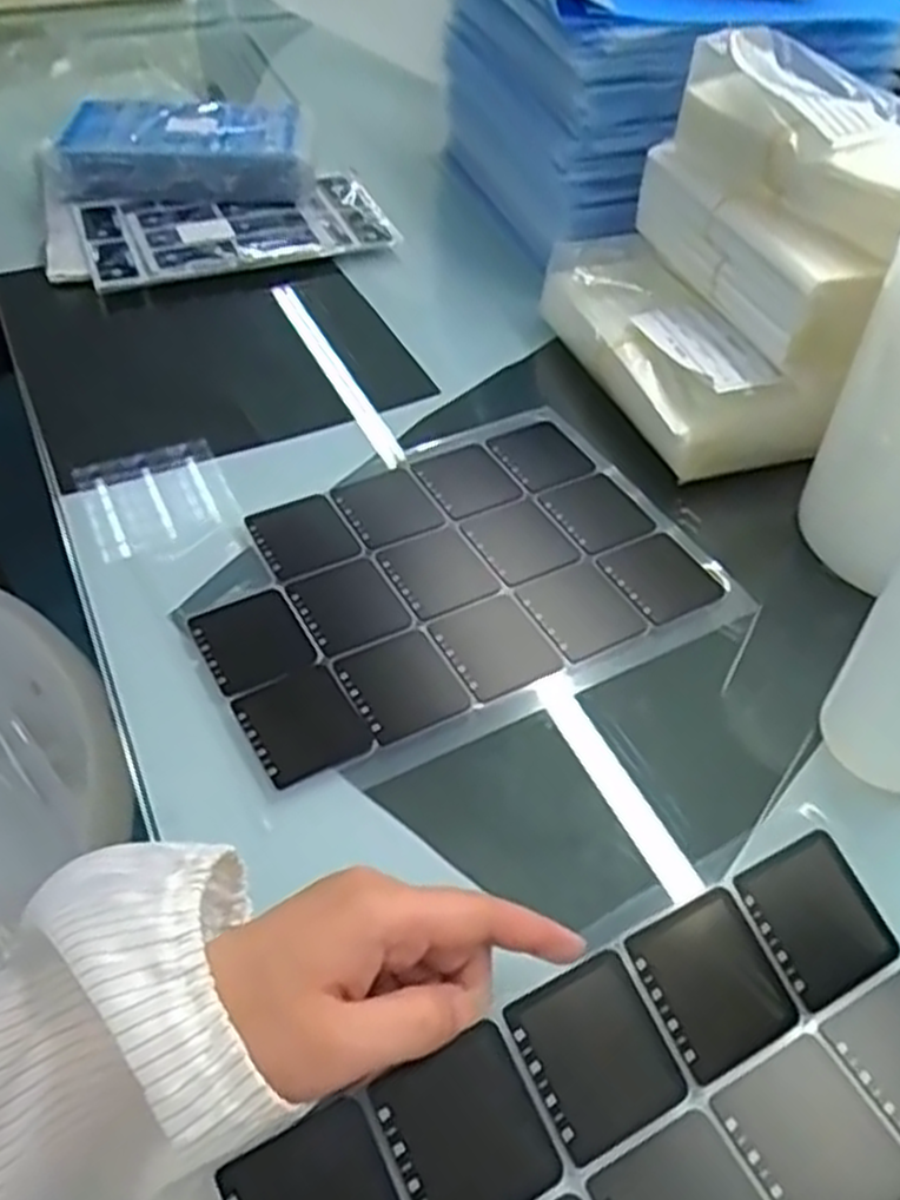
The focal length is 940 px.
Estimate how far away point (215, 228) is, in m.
0.73
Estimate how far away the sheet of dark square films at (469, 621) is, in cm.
50.8
